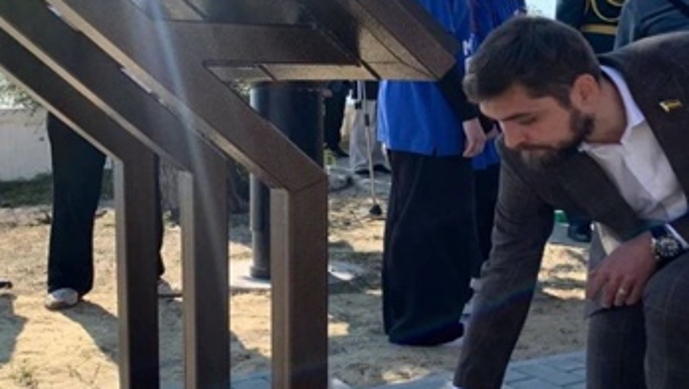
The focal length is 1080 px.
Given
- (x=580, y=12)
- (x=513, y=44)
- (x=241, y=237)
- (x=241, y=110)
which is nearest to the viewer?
(x=241, y=110)

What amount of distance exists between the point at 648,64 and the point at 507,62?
0.55 meters

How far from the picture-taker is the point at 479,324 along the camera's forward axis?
2.79 metres

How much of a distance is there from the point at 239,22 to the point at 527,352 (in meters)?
2.82

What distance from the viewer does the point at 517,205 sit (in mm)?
2873

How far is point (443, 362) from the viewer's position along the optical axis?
451 centimetres

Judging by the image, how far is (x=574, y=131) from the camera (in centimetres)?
258

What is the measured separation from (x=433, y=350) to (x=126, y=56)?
3.01 m

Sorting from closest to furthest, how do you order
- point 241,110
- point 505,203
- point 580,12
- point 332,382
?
point 241,110, point 505,203, point 332,382, point 580,12

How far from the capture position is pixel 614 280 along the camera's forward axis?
279 cm

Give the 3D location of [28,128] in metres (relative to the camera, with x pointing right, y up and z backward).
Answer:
(-3.70, 0.78, -13.22)

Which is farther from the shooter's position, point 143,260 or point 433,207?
point 433,207

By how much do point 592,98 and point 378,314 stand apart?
120 inches

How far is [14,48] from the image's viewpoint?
2.82m

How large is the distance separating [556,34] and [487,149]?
273 cm

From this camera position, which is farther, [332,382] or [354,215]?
[354,215]

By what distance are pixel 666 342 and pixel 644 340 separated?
400 millimetres

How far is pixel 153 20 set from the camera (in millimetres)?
1985

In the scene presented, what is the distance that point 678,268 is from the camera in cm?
272

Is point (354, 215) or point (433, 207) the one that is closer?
point (433, 207)

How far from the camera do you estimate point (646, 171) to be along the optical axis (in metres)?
2.81

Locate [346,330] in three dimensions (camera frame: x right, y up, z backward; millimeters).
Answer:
(11, -645, -5142)

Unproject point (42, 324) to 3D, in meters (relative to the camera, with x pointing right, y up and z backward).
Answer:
(-1.43, -0.62, -5.31)
